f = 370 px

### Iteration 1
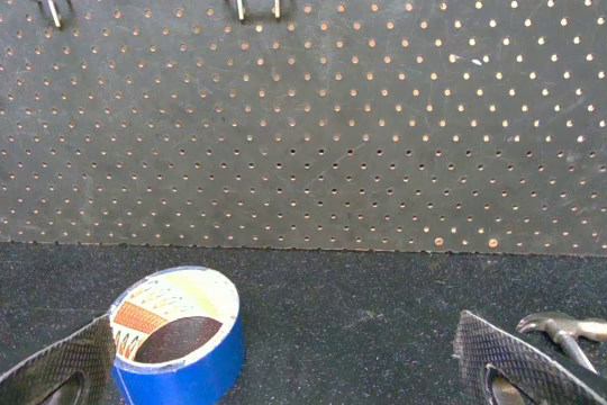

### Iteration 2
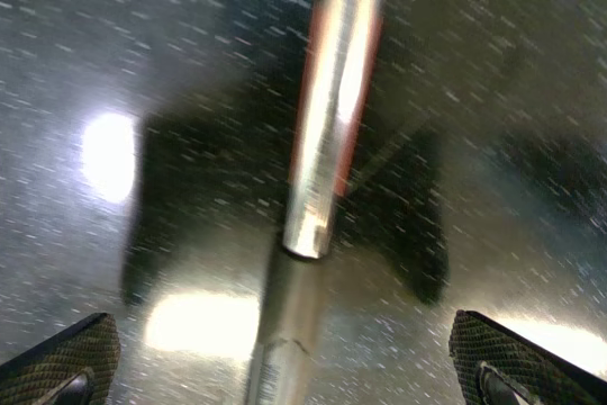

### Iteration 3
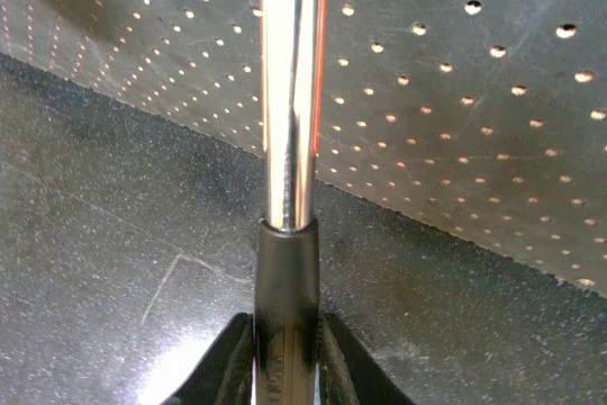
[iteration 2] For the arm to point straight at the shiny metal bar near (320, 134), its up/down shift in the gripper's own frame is 0.051 m up.
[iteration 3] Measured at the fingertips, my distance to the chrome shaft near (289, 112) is 0.058 m.
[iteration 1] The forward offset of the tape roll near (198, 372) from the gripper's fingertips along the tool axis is 0.072 m.
